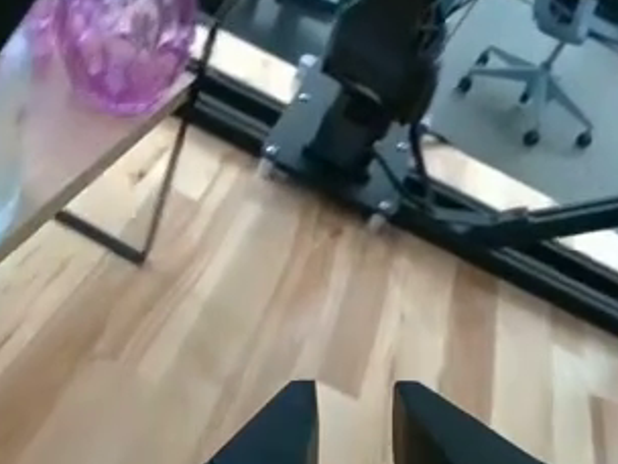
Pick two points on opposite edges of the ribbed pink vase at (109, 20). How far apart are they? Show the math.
True span ≈ 5.8 cm
Edge pixels: (55, 20), (194, 20)
Apparent span = 194 - 55 = 139 px
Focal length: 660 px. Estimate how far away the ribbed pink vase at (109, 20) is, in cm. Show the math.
Depth = focal length * true span / apparent span = 660 * 5.8 / 139 = 27.5 cm
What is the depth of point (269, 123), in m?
0.61
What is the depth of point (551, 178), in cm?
273.6
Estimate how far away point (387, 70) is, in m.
0.48
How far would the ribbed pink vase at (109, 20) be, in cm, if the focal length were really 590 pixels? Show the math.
Depth = focal length * true span / apparent span = 590 * 5.8 / 139 = 24.6 cm
